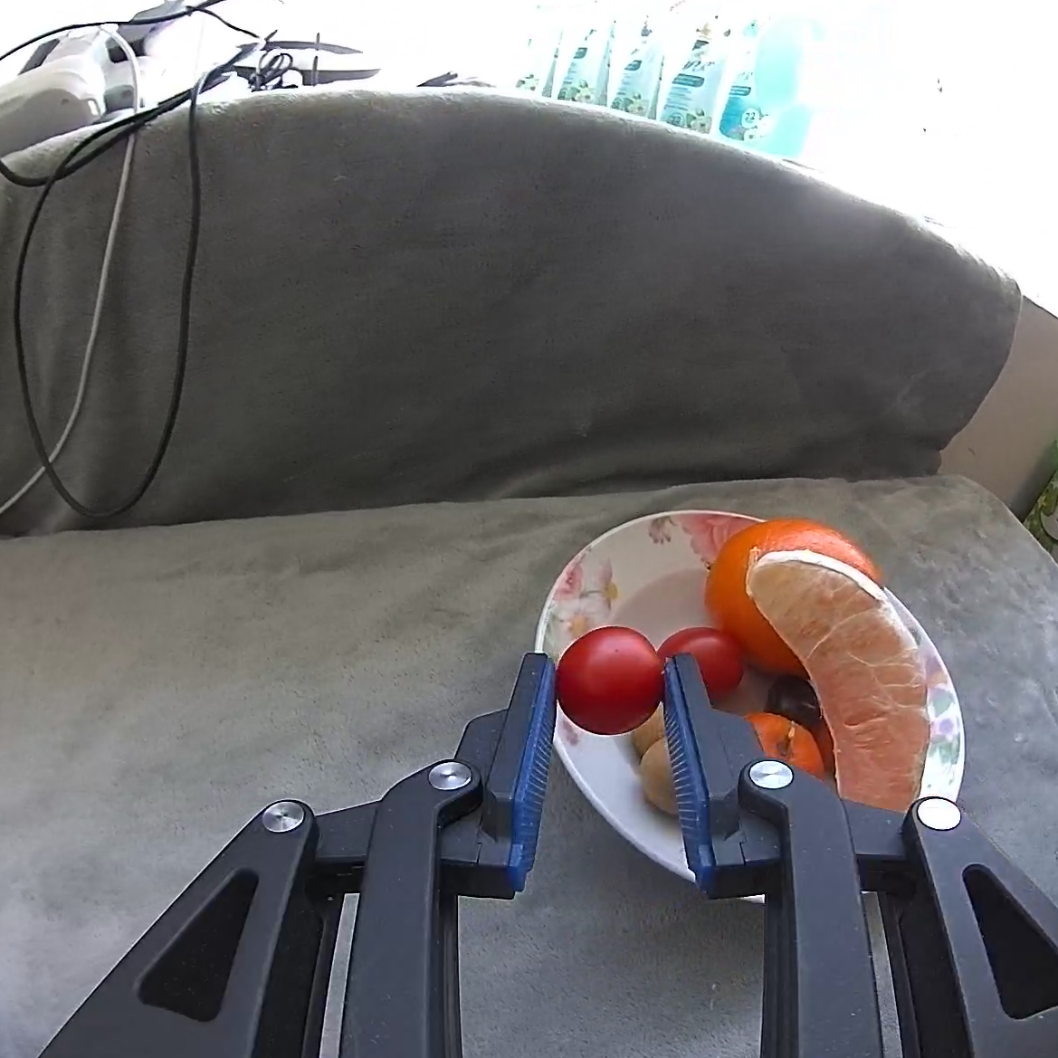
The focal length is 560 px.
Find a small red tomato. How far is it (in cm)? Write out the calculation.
Location: (608, 674)
Edge pixels: (610, 626), (610, 734)
Span in the image = 734 - 626 = 108 px
Actual span ≈ 2.4 cm
Distance from the camera = focal length · actual span / span in the image = 560 · 2.4 / 108 = 12.4 cm
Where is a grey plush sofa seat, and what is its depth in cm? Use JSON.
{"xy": [487, 327], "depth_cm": 24.3}
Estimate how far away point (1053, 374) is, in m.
0.480
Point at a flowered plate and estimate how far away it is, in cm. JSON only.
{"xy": [643, 576], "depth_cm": 23.7}
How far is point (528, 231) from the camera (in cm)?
21.9
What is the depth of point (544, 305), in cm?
24.7
